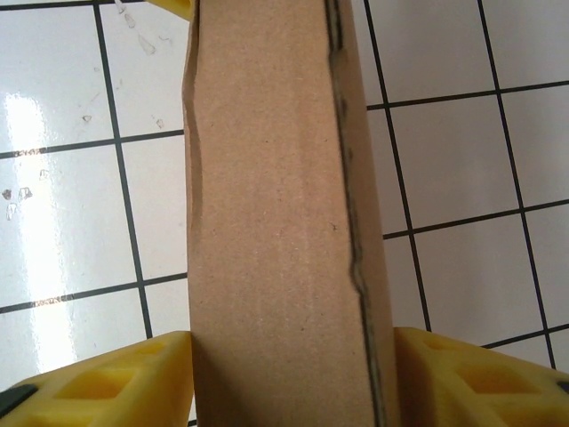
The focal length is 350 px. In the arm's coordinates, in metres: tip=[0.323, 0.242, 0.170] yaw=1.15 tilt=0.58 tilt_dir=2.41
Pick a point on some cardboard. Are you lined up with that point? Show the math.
Cardboard: at (293, 333)
Going straight down, the gripper lands at: (292, 346)
Error right in the image ≈ -0.003 m
Error up in the image ≈ 0.007 m
Image right, in the arm's axes = (cos(yaw), sin(yaw)) = (cos(1.15), sin(1.15)) = (0.408, 0.913)
Image up, in the arm's axes = (-sin(yaw), cos(yaw)) = (-0.913, 0.408)
Move = error right × image right + error up × image up = -0.003 × (0.408, 0.913) + 0.007 × (-0.913, 0.408) = (-0.008, 0.000) m
Goal = tip + move = (0.323, 0.242) + (-0.008, 0.000) = (0.315, 0.242) m
Distance to move = √((-0.008)² + 0.000²) = 0.008 m
Lined up (within 0.02 m)? 0.008 < 0.02, so yes
